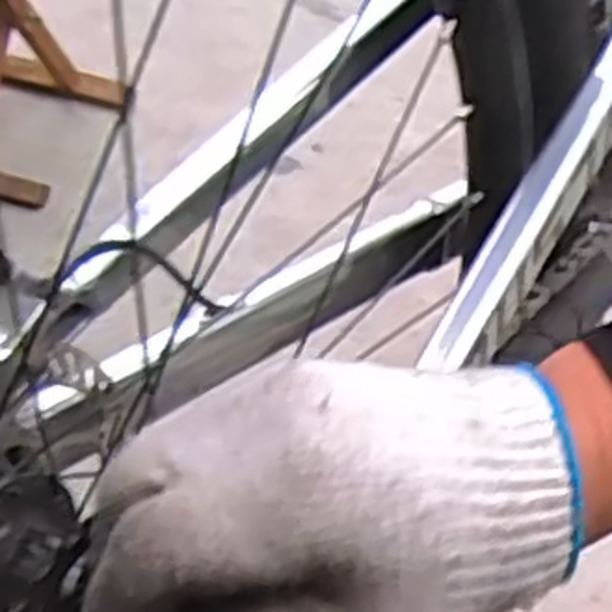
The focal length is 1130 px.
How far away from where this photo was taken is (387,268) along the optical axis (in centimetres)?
58.9

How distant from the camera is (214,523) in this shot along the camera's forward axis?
0.283 meters

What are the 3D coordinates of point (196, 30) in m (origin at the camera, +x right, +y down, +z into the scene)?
(-0.141, -0.349, 1.484)

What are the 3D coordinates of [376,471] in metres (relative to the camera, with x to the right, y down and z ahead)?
(0.018, 0.042, 0.285)

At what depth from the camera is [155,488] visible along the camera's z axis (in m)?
0.302

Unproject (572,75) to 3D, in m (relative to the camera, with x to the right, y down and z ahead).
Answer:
(0.114, -0.098, 0.498)

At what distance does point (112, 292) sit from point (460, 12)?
175 mm

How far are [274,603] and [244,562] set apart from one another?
0.90 inches

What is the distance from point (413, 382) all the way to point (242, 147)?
192 mm

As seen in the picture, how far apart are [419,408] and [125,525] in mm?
85

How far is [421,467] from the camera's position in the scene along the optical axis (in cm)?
29.3

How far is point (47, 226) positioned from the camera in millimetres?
1143

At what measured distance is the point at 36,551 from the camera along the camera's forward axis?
1.341 ft

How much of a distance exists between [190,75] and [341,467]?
116.7 centimetres

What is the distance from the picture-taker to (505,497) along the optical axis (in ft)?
0.990

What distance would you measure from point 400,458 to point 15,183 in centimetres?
93.9

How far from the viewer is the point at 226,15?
1.534 meters

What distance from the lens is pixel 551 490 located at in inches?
12.08
